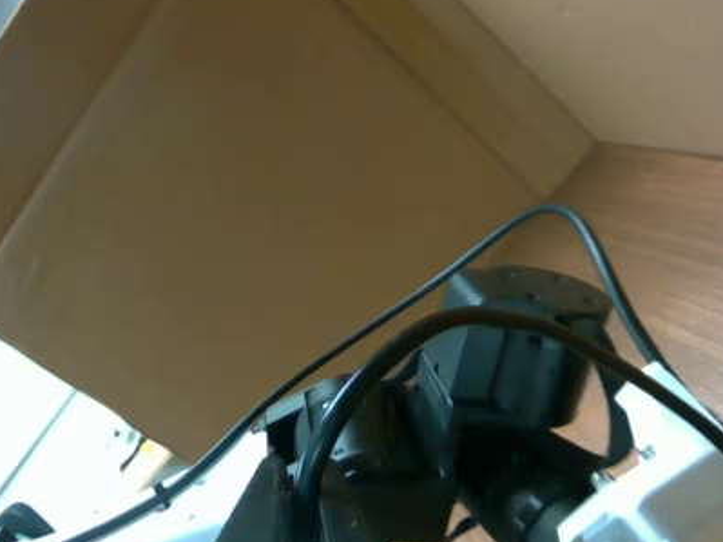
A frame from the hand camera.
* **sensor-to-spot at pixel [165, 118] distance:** 0.771 m.
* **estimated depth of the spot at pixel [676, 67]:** 0.598 m.
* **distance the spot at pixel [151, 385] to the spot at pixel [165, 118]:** 0.405 m.
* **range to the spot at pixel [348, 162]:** 0.831 m.
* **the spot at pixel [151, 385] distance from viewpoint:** 0.886 m.
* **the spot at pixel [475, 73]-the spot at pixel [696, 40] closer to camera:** The spot at pixel [696, 40].
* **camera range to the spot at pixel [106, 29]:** 0.724 m.
